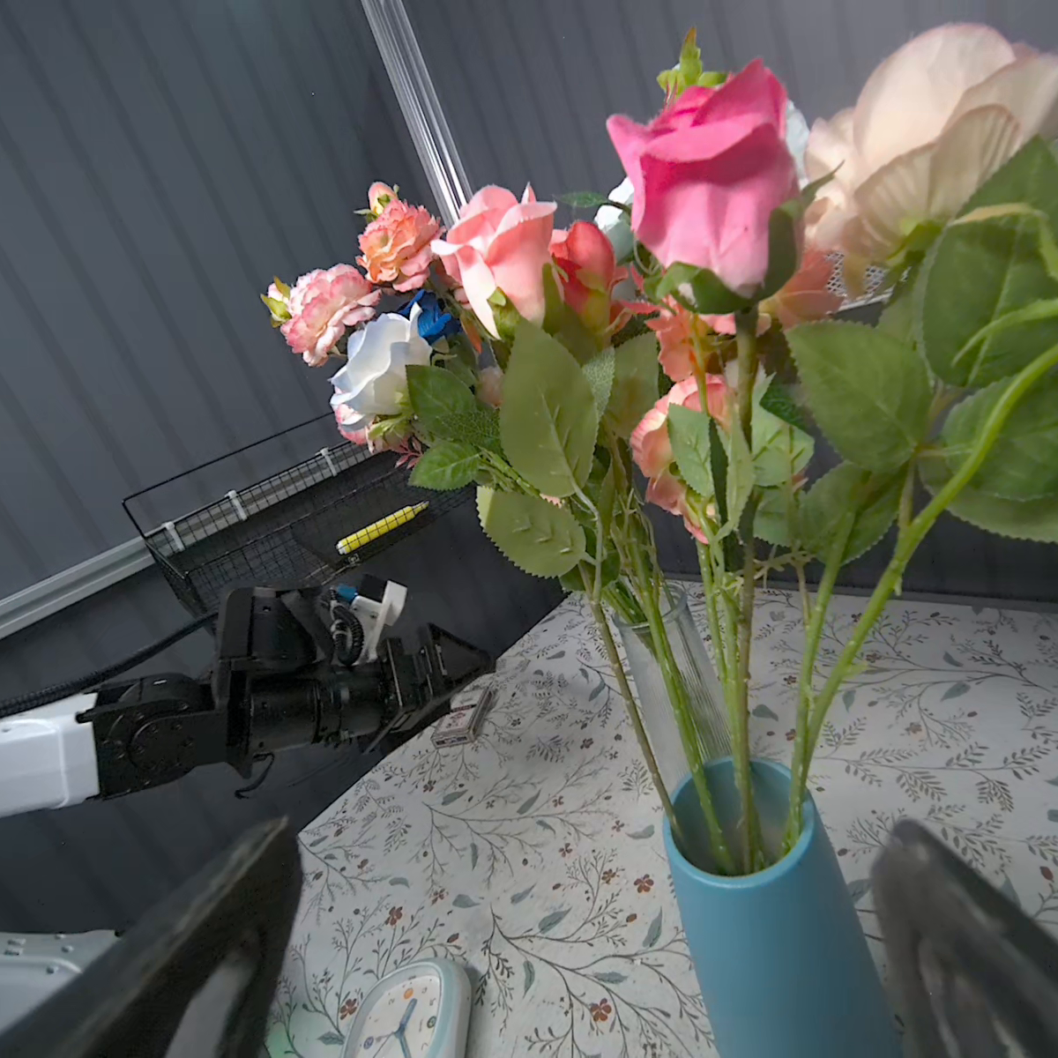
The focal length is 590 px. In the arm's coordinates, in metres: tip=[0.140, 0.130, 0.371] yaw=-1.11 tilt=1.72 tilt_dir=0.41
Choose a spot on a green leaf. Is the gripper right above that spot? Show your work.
Green leaf: pixel (863, 372)
Going straight down, the gripper lands: below the image
Error right in the image ~ 0.097 m
Error up in the image ~ 0.098 m
Image right, in the arm's axes = (cos(yaw), sin(yaw)) = (cos(-1.11), sin(-1.11)) = (0.445, -0.896)
Image up, in the arm's axes = (-sin(yaw), cos(yaw)) = (0.896, 0.445)
Move = error right * image right + error up * image up = 0.097 * (0.445, -0.896) + 0.098 * (0.896, 0.445) = (0.131, -0.043) m
Goal = tip + move = (0.140, 0.130) + (0.131, -0.043) = (0.271, 0.087) m
Length of the move = sqrt(0.131**2 + (-0.043)**2) = 0.138 m
Lined up (within 0.02 m)? 0.138 >= 0.02, so no
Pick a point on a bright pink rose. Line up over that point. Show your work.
Bright pink rose: pixel (711, 167)
Going straight down, the gripper lands: below the image
Error right in the image ~ 0.070 m
Error up in the image ~ 0.103 m
Image right, in the arm's axes = (cos(yaw), sin(yaw)) = (cos(-1.11), sin(-1.11)) = (0.445, -0.896)
Image up, in the arm's axes = (-sin(yaw), cos(yaw)) = (0.896, 0.445)
Move = error right * image right + error up * image up = 0.070 * (0.445, -0.896) + 0.103 * (0.896, 0.445) = (0.123, -0.017) m
Goal = tip + move = (0.140, 0.130) + (0.123, -0.017) = (0.263, 0.113) m
Length of the move = sqrt(0.123**2 + (-0.017)**2) = 0.124 m
Lined up before moving (within 0.02 m)? 0.124 >= 0.02, so no
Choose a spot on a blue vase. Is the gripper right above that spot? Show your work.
Blue vase: pixel (793, 994)
Going straight down, the gripper lands: below the image
Error right in the image ~ 0.023 m
Error up in the image ~ 0.108 m
Image right, in the arm's axes = (cos(yaw), sin(yaw)) = (cos(-1.11), sin(-1.11)) = (0.445, -0.896)
Image up, in the arm's axes = (-sin(yaw), cos(yaw)) = (0.896, 0.445)
Move = error right * image right + error up * image up = 0.023 * (0.445, -0.896) + 0.108 * (0.896, 0.445) = (0.107, 0.027) m
Goal = tip + move = (0.140, 0.130) + (0.107, 0.027) = (0.247, 0.157) m
Length of the move = sqrt(0.107**2 + 0.027**2) = 0.110 m
Lined up (within 0.02 m)? 0.110 >= 0.02, so no
